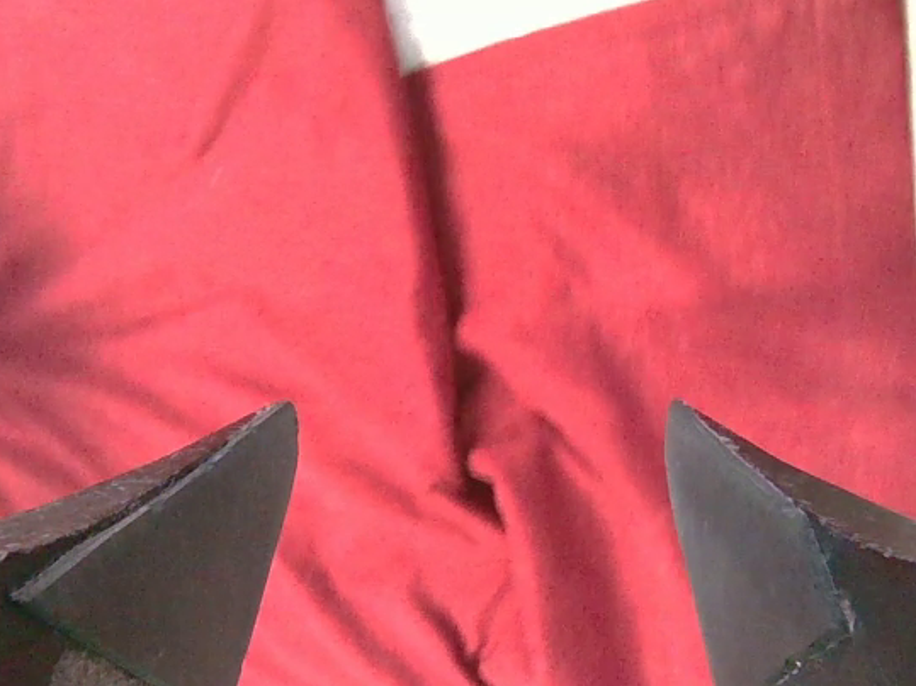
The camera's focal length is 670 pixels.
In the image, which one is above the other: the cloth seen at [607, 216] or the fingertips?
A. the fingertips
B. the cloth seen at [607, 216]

B

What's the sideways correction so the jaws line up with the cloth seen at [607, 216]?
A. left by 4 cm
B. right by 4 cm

B

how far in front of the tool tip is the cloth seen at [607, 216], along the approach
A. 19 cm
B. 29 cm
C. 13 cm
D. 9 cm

D

